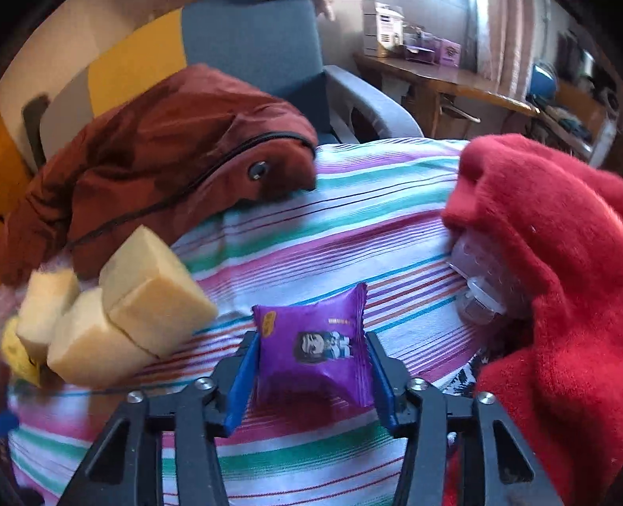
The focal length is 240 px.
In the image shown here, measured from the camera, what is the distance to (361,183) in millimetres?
197

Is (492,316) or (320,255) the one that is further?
(320,255)

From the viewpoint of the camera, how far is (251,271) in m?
0.153

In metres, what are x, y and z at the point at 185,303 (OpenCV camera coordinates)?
(-0.065, 0.025, 0.111)

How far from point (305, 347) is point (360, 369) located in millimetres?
26

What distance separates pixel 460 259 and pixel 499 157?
2.90 inches

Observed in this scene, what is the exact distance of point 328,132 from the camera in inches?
28.59

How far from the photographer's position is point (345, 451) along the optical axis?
0.087m

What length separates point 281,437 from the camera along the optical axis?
9.4 cm

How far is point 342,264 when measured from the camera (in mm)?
151

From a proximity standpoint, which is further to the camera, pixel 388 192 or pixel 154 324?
pixel 388 192

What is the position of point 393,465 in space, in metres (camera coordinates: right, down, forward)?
(0.041, 0.101, 0.079)

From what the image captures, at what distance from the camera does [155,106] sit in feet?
0.495

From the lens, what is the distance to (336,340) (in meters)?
0.094

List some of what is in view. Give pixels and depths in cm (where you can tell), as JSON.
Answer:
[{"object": "grey chair", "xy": [271, 56]}, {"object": "clear plastic container", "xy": [481, 289]}, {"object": "purple snack packet", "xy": [315, 352], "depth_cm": 9.1}, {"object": "red fleece garment", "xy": [548, 273]}]

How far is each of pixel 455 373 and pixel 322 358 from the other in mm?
79

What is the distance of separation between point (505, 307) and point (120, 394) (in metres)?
0.242
